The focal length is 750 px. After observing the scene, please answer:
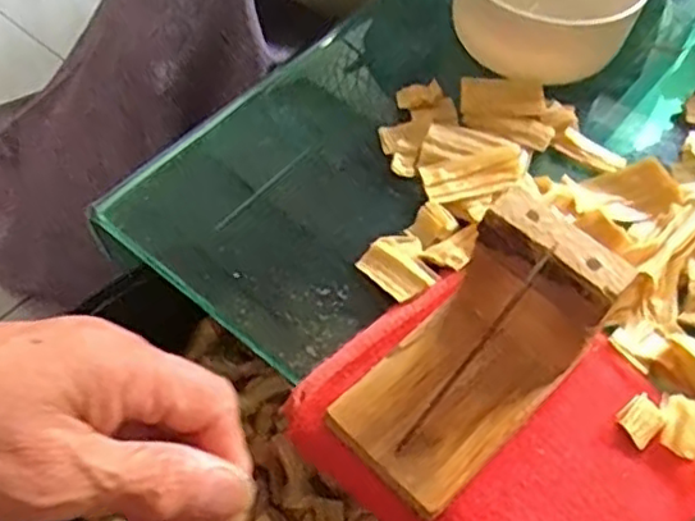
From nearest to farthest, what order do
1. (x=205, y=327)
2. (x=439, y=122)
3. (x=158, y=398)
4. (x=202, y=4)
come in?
(x=158, y=398) < (x=439, y=122) < (x=205, y=327) < (x=202, y=4)

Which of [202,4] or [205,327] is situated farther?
[202,4]

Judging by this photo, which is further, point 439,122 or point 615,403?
point 439,122

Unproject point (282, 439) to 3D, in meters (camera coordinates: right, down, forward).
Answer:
(-0.040, 0.109, 0.459)

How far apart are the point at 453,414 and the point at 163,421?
0.421 ft

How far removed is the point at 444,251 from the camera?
0.38 meters

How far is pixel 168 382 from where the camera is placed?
245mm

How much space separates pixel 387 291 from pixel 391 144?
0.333 feet

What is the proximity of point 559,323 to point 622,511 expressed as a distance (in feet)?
0.27

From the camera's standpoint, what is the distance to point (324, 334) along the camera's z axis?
1.189 feet

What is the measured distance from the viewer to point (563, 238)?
29.8 centimetres

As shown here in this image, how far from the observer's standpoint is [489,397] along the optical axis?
0.33 m

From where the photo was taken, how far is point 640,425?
0.33 m

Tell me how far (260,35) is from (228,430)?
40.6 cm

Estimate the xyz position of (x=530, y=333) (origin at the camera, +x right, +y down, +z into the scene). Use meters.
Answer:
(0.080, 0.032, 0.333)

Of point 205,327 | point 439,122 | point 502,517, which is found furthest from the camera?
point 205,327

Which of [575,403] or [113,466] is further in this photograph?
[575,403]

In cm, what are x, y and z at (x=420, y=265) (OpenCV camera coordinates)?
(3.7, 0.3, 38.5)

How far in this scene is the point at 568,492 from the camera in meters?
0.32

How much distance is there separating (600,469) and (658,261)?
4.24 inches

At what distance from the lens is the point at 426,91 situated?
0.45 meters

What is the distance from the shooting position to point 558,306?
0.999 feet

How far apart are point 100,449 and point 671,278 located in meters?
0.28
